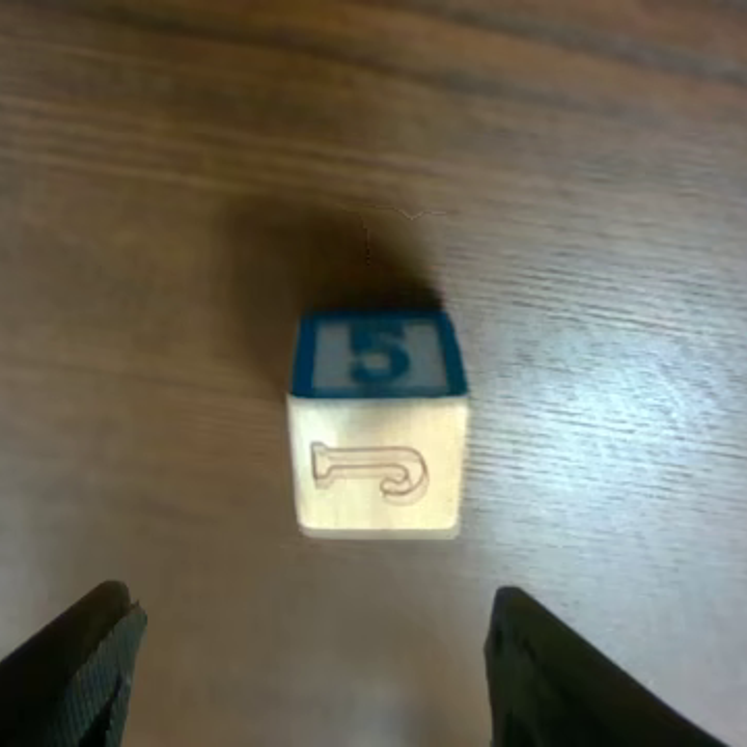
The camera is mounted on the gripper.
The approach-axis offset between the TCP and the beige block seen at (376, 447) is 3 cm.
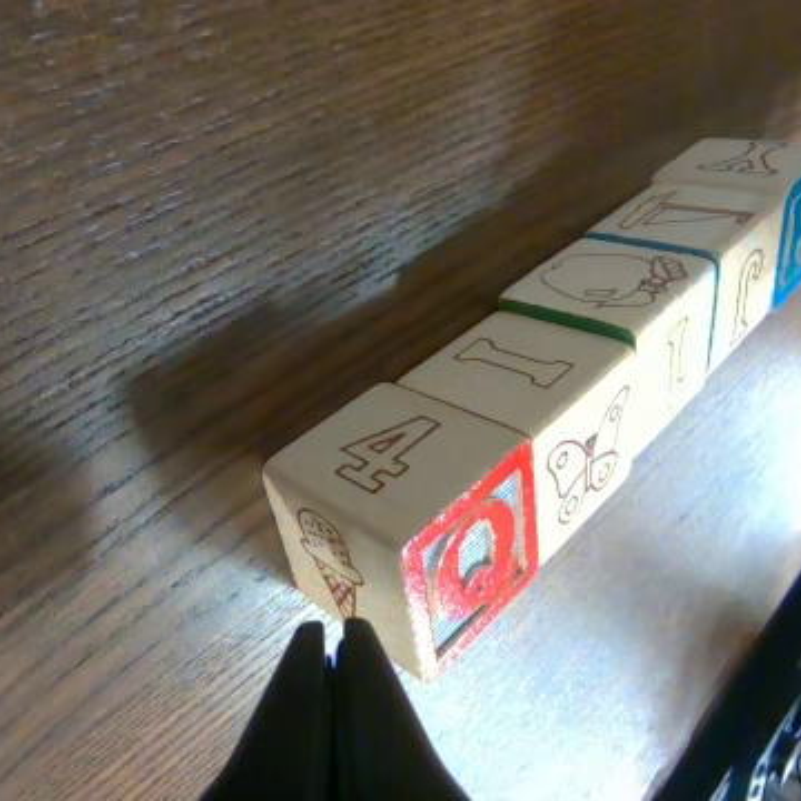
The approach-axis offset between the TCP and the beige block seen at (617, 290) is 6 cm.
